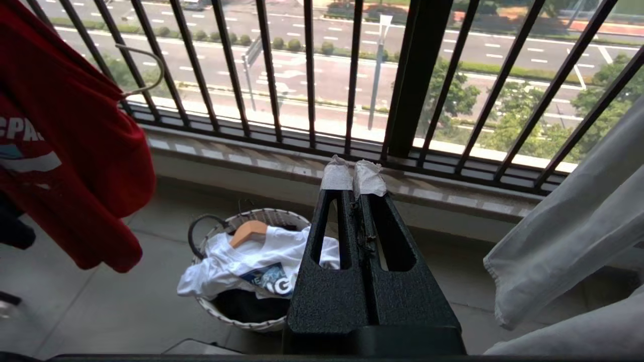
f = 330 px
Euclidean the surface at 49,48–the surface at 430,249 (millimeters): 1162
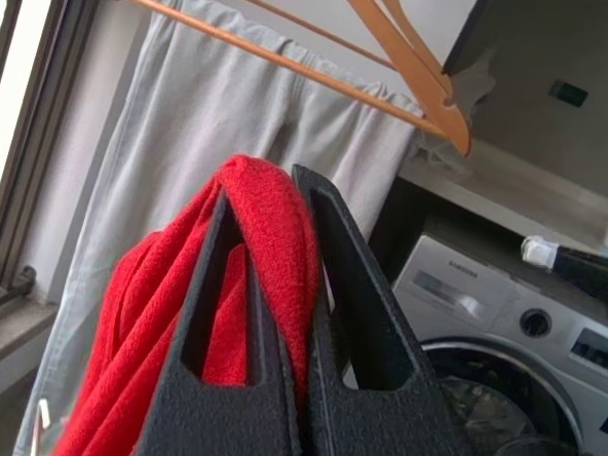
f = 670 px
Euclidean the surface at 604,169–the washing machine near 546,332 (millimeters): 552
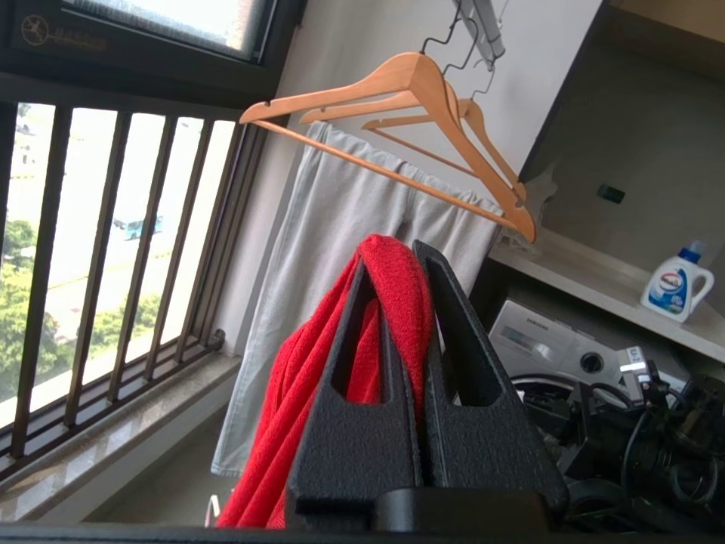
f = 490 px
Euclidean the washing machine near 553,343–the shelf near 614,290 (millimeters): 291
